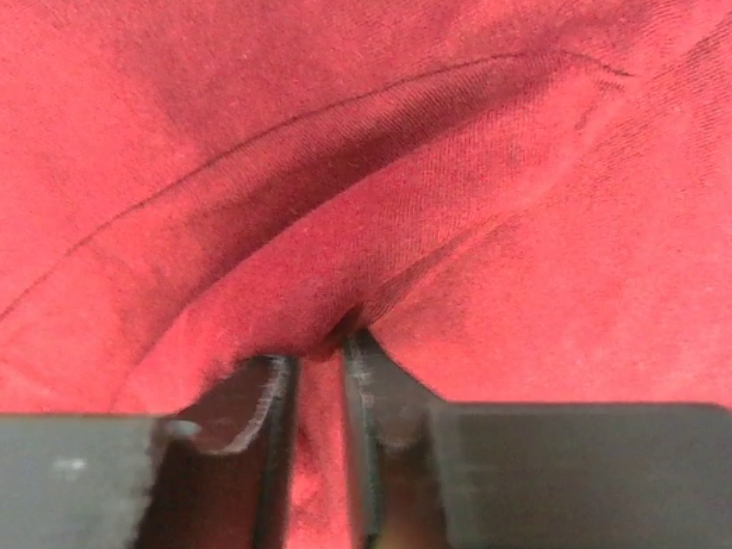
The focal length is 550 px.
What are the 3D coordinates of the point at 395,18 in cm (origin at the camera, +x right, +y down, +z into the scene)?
(0.6, -5.1, 10.8)

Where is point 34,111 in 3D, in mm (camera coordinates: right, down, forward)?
(-78, -39, 124)

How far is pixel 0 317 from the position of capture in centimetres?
15.7

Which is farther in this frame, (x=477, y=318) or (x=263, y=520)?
(x=477, y=318)

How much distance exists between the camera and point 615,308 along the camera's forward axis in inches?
5.41

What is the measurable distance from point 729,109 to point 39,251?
0.167 meters

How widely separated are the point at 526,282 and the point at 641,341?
0.111 feet

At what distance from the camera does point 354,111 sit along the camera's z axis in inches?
4.67

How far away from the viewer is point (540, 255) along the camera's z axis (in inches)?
5.19

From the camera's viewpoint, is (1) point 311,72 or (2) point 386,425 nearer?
(2) point 386,425

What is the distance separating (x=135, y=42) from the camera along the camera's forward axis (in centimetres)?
11.4

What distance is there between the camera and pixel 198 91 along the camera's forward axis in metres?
0.119

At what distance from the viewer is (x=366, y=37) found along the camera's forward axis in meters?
0.111

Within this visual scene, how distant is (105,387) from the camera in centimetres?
17.3

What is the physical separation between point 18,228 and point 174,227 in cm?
4.4

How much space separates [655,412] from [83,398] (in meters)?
0.182

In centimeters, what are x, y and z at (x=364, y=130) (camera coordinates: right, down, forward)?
(0.0, -3.2, 12.0)

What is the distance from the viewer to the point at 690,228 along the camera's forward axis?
0.407 feet

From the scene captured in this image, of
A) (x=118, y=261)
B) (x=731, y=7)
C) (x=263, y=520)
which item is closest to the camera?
(x=263, y=520)

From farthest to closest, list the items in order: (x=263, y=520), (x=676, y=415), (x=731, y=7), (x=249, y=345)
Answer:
(x=249, y=345), (x=731, y=7), (x=263, y=520), (x=676, y=415)

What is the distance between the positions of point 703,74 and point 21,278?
17.3 centimetres

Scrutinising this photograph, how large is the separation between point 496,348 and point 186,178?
9.1 cm

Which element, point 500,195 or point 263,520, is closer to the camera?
point 263,520
